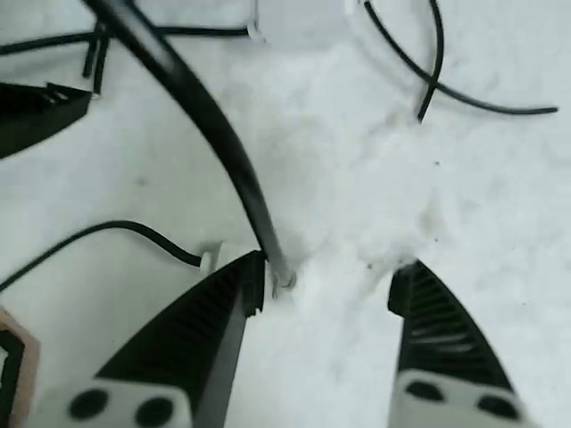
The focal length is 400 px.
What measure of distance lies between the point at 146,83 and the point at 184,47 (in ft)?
0.09

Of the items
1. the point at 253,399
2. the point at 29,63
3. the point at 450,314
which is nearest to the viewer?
the point at 450,314

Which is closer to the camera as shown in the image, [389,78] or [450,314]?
[450,314]

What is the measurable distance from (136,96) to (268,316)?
5.45 inches

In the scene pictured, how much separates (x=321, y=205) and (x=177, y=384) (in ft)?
0.47

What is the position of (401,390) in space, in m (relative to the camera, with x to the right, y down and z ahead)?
(0.020, 0.033, 0.076)

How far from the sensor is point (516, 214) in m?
0.21

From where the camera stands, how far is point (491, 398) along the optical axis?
7.3cm

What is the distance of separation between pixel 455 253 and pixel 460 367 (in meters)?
0.14

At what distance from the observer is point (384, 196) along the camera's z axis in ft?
0.70

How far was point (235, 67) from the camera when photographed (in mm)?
222

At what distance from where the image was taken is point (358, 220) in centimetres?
21.2

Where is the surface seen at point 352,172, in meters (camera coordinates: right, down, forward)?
(0.032, -0.022, 0.215)

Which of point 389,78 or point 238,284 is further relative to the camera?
point 389,78

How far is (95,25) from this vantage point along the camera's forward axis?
22.1cm

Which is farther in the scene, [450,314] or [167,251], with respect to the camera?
[167,251]

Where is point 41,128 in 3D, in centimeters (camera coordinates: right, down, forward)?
(-7.8, -2.7, 12.5)

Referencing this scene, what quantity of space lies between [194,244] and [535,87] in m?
0.20

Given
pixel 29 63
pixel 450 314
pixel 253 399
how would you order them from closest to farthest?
pixel 450 314 → pixel 253 399 → pixel 29 63

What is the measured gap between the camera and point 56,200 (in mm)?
215

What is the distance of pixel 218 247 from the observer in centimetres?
21.1

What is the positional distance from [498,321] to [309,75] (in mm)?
163

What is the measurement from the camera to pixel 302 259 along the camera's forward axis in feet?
0.69
